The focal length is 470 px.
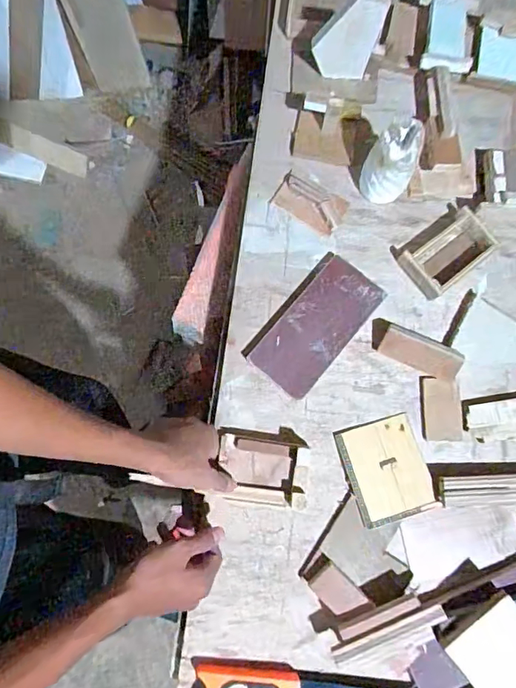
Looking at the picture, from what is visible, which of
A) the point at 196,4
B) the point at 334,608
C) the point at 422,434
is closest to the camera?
the point at 334,608

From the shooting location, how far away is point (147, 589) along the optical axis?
1.530 ft

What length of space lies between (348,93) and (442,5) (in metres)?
0.177

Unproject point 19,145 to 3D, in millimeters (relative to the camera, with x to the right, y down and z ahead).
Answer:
(-732, -609, 1440)

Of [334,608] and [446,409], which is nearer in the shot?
[334,608]

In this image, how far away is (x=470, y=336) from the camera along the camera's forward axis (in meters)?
0.648

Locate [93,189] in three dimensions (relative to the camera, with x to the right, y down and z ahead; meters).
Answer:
(-0.525, -0.494, 1.501)

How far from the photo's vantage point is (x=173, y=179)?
58.86 inches

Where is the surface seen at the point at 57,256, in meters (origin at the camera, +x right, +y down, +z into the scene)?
(-0.645, -0.280, 1.509)

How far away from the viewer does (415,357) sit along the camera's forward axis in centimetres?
62.5

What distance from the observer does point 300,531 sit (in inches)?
23.43

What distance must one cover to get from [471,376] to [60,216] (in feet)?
4.423

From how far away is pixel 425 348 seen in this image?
0.613 metres

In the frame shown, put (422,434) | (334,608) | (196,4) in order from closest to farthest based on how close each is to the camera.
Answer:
1. (334,608)
2. (422,434)
3. (196,4)

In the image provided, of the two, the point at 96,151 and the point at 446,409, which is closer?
the point at 446,409

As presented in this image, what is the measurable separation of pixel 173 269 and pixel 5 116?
0.684 metres

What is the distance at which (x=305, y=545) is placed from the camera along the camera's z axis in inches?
23.25

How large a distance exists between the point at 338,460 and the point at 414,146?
411 millimetres

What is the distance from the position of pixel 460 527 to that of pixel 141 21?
1714mm

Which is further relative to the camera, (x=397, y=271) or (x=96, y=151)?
(x=96, y=151)

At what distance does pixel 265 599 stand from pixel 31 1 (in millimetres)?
1660

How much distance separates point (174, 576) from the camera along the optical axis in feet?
1.593

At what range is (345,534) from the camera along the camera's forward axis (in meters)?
0.590
